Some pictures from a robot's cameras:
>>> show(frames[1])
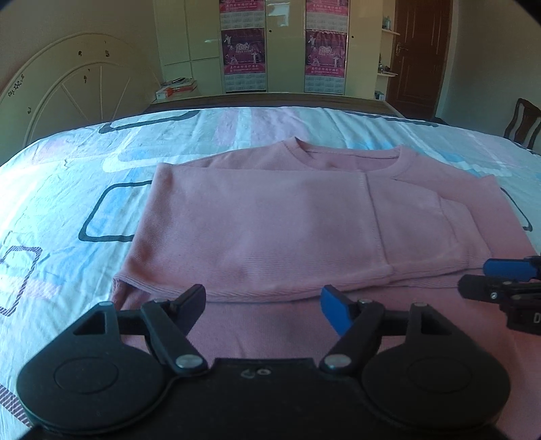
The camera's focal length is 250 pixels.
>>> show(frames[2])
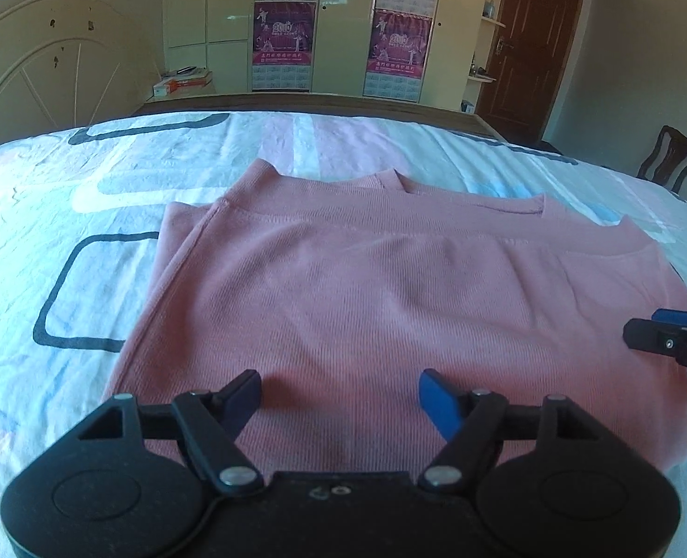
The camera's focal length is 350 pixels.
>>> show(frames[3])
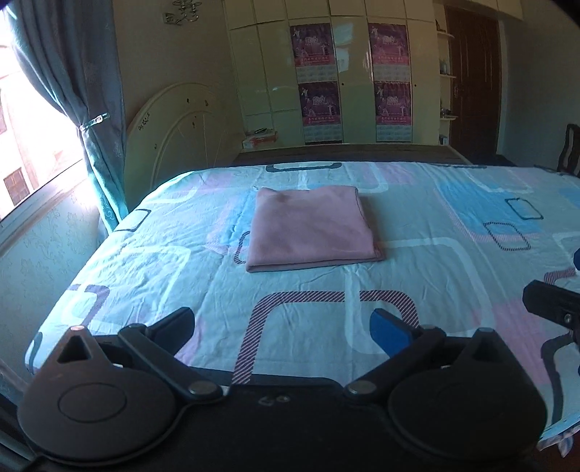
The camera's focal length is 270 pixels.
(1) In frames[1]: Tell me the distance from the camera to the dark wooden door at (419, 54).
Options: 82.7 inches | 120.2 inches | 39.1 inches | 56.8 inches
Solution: 82.7 inches
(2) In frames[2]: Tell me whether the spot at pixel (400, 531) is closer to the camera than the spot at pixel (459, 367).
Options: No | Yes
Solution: Yes
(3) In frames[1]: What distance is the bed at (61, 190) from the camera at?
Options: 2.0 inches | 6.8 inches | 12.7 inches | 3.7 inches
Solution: 12.7 inches
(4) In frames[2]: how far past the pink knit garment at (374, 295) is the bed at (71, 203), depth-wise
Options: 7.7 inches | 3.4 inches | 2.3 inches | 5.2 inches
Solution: 2.3 inches
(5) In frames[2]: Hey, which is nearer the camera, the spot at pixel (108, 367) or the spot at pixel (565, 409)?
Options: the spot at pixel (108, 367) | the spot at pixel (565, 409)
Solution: the spot at pixel (565, 409)
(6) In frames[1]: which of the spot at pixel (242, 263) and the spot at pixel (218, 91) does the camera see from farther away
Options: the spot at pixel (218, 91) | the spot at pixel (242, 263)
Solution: the spot at pixel (218, 91)
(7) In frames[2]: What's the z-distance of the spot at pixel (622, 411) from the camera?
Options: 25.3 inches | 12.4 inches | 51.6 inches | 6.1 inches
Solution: 6.1 inches
